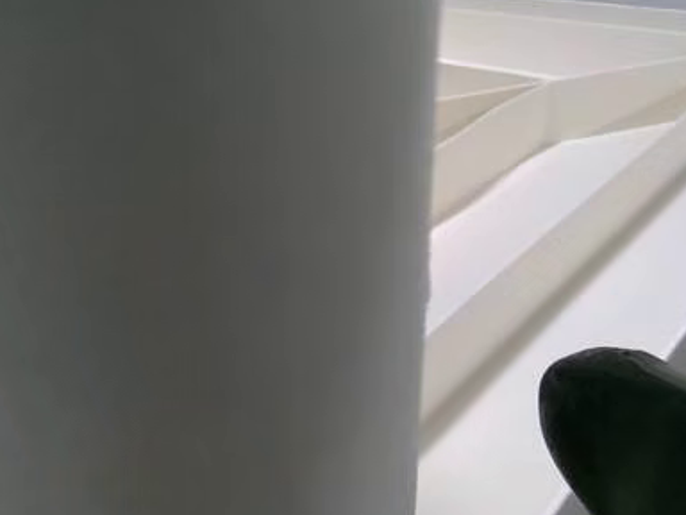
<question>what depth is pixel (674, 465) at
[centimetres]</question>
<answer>about 7.5 centimetres</answer>
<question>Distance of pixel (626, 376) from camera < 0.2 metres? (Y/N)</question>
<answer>Y</answer>
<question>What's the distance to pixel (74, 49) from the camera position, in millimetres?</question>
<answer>about 49 millimetres</answer>
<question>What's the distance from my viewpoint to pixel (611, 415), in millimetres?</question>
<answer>about 86 millimetres</answer>
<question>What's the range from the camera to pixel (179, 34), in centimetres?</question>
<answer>about 4.9 centimetres</answer>
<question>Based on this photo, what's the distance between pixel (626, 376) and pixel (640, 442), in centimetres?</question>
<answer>about 0.8 centimetres</answer>
